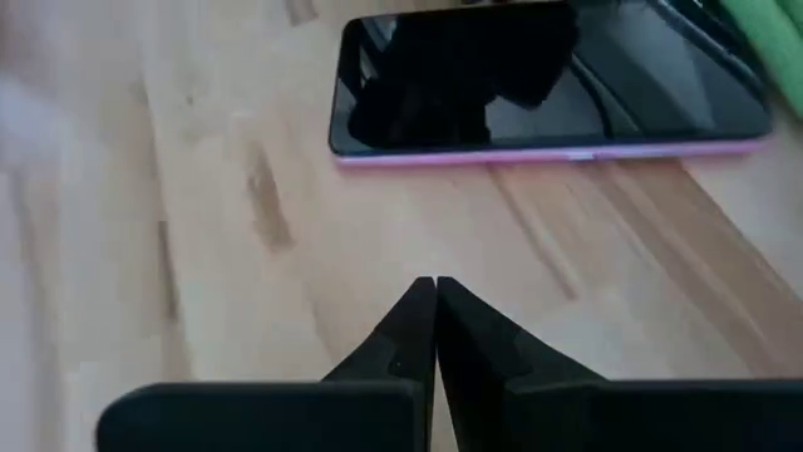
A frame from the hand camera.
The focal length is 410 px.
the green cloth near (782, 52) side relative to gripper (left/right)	right
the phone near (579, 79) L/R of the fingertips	right
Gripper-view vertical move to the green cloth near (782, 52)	up
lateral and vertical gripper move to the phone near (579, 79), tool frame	right: 2.2 inches and up: 2.1 inches
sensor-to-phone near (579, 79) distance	6.0 inches
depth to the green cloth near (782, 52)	5.5 inches
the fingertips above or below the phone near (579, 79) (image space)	below
